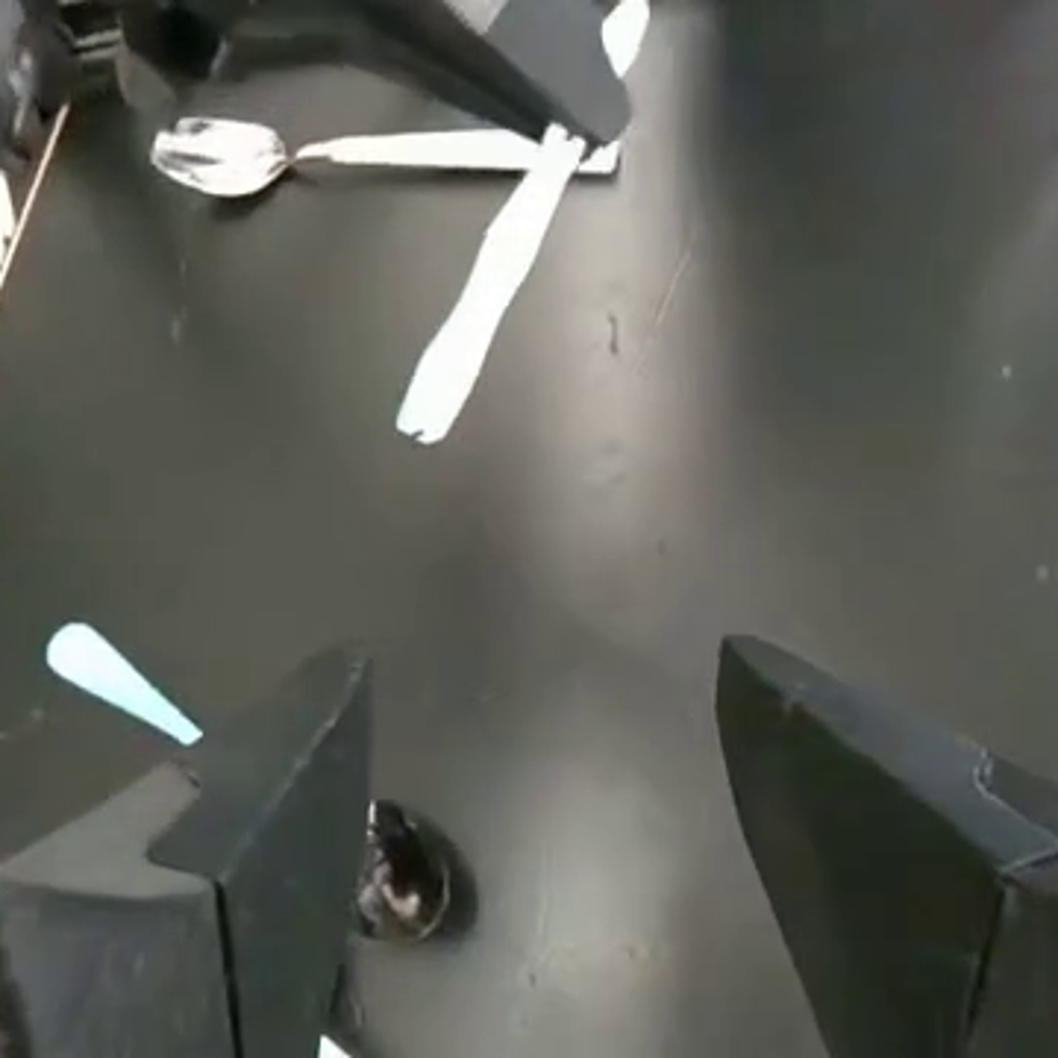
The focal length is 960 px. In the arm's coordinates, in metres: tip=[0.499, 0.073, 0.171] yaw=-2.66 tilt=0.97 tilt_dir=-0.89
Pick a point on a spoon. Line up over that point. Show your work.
Spoon: at (227, 157)
Going straight down, the gripper lands at: (699, 932)
Offset right in the picture ≈ -0.159 m
Offset up in the picture ≈ 0.315 m
Picture right, in the arm's axes = (cos(yaw), sin(yaw)) = (cos(-2.66), sin(-2.66)) = (-0.886, -0.463)
Picture up, in the arm's axes = (-sin(yaw), cos(yaw)) = (0.463, -0.886)
Move = offset right × picture right + offset up × picture up = -0.159 × (-0.886, -0.463) + 0.315 × (0.463, -0.886) = (0.287, -0.205) m
Goal = tip + move = (0.499, 0.073) + (0.287, -0.205) = (0.786, -0.132) m
Length of the move = √(0.287² + (-0.205)²) = 0.353 m
Already lined up (within 0.02 m)? 0.353 ≥ 0.02, so no
